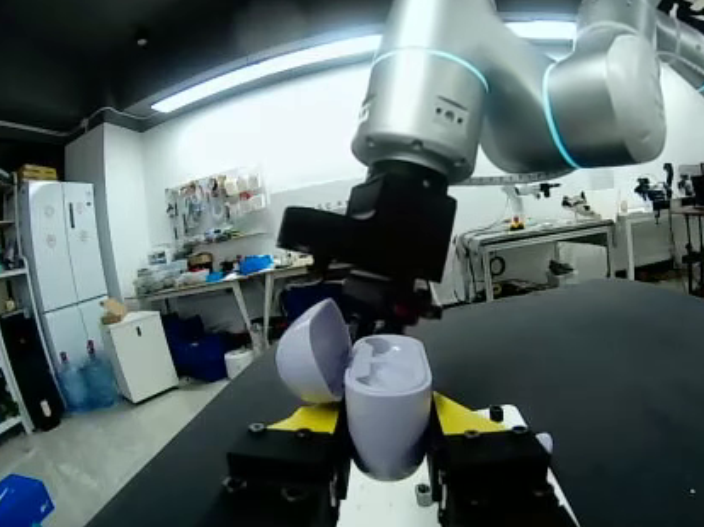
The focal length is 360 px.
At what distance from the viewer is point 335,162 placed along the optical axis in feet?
10.088

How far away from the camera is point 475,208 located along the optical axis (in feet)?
9.391

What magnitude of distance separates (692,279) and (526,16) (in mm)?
2611

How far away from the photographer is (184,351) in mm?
2568

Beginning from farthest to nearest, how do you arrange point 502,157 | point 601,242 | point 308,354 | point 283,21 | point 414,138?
point 283,21 > point 601,242 > point 502,157 > point 414,138 > point 308,354

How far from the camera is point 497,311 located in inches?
21.65

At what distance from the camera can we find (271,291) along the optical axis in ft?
9.115

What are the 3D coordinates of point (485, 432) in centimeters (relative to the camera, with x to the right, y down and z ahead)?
(3.3, 4.4, 8.1)

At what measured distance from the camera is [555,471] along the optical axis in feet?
0.575

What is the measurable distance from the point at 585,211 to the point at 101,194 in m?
4.187

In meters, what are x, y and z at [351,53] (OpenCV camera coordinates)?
(-0.050, -1.760, 2.652)

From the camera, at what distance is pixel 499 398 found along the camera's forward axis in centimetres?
29.2

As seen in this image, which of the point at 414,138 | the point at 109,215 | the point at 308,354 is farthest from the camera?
the point at 109,215

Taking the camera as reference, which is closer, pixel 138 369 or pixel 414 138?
pixel 414 138

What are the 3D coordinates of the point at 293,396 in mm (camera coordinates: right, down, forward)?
(-70, 152, 389)

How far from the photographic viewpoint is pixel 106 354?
96.41 inches

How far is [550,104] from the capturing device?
0.216 meters

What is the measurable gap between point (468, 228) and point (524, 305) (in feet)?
8.074

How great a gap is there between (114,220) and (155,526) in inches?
141.50

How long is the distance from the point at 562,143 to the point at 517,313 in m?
0.351

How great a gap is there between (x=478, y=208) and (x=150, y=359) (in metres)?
2.895

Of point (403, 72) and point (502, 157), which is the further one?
point (502, 157)

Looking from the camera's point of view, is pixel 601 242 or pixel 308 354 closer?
pixel 308 354
